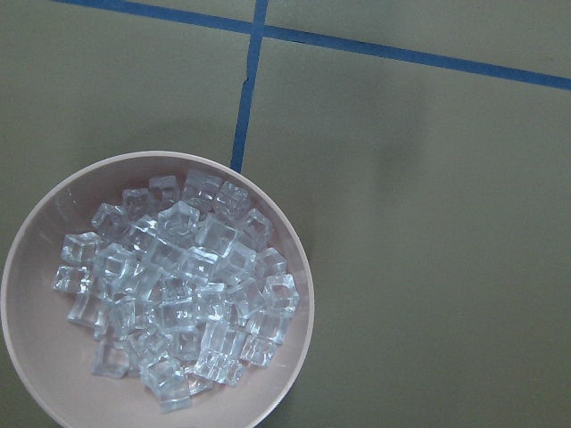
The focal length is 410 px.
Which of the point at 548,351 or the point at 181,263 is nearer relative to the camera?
the point at 181,263

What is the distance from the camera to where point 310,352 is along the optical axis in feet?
1.22

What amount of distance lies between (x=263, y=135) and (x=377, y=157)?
10.3 centimetres

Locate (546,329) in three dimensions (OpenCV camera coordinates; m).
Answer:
(0.240, 0.108, 0.380)

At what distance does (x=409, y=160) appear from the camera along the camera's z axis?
1.210 feet

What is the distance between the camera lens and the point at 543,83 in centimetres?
37.1

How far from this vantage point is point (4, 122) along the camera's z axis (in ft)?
1.16

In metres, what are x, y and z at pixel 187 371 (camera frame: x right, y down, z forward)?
(-0.076, 0.122, 0.317)

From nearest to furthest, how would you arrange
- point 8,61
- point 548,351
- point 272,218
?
point 272,218
point 8,61
point 548,351

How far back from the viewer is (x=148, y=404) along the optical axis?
1.034ft

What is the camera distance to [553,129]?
0.37 meters

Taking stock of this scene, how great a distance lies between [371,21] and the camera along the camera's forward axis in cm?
36.3

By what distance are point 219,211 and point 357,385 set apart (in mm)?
207

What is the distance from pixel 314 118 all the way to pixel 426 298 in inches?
7.54

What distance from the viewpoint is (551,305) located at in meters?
0.38

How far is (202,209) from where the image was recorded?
307 millimetres

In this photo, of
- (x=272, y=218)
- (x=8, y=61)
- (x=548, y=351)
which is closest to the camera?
(x=272, y=218)

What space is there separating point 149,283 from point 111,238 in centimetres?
4.7

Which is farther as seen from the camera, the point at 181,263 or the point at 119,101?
the point at 119,101

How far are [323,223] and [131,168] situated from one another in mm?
168

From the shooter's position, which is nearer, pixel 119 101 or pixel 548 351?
pixel 119 101

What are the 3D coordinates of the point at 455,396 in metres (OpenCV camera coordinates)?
(0.155, 0.169, 0.379)

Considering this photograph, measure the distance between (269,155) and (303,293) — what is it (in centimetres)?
13.3
